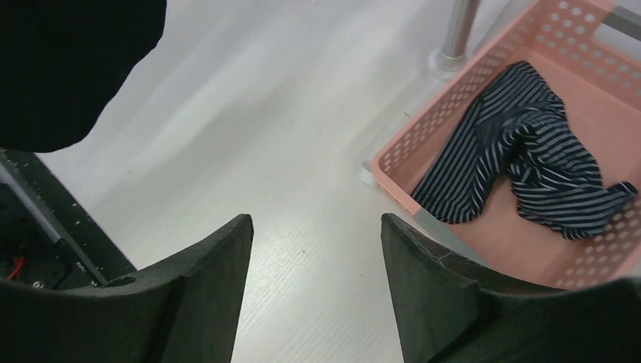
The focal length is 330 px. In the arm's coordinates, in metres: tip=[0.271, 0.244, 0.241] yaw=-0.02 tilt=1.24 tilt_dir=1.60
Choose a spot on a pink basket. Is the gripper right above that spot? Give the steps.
Pink basket: pixel (590, 75)
Going straight down, the gripper lands at: (348, 268)
Gap right in the picture ≈ 0.290 m
Gap up in the picture ≈ 0.212 m
Picture right, in the arm's axes = (cos(yaw), sin(yaw)) = (cos(-0.02), sin(-0.02)) = (1.000, -0.020)
Picture up, in the arm's axes = (-sin(yaw), cos(yaw)) = (0.020, 1.000)
Move = gap right × picture right + gap up × picture up = 0.290 × (1.000, -0.020) + 0.212 × (0.020, 1.000) = (0.294, 0.206) m
New position = tip + move = (0.271, 0.244) + (0.294, 0.206) = (0.565, 0.450) m
Distance to move = √(0.294² + 0.206²) = 0.359 m
Lined up (within 0.02 m)? 0.359 ≥ 0.02, so no
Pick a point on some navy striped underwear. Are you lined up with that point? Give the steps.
Navy striped underwear: pixel (512, 139)
Going straight down, the gripper lands at: (348, 268)
Gap right in the picture ≈ 0.154 m
Gap up in the picture ≈ 0.098 m
Picture right, in the arm's axes = (cos(yaw), sin(yaw)) = (cos(-0.02), sin(-0.02)) = (1.000, -0.020)
Picture up, in the arm's axes = (-sin(yaw), cos(yaw)) = (0.020, 1.000)
Move = gap right × picture right + gap up × picture up = 0.154 × (1.000, -0.020) + 0.098 × (0.020, 1.000) = (0.156, 0.095) m
New position = tip + move = (0.271, 0.244) + (0.156, 0.095) = (0.427, 0.339) m
Distance to move = √(0.156² + 0.095²) = 0.183 m
Lined up (within 0.02 m)? 0.183 ≥ 0.02, so no
